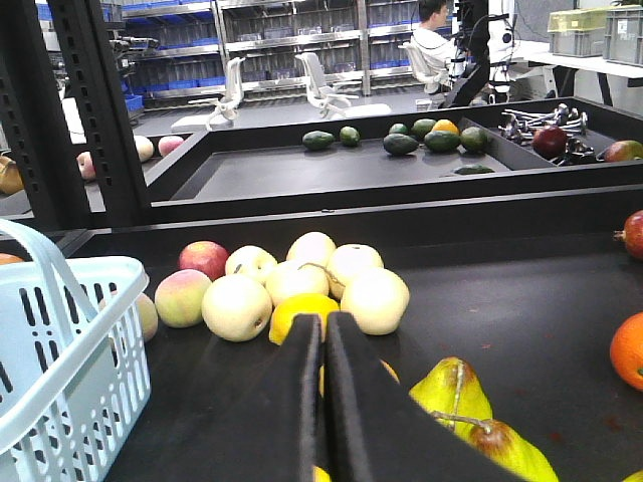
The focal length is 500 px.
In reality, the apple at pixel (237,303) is 0.08 m wide.
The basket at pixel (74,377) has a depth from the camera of 0.38 m.
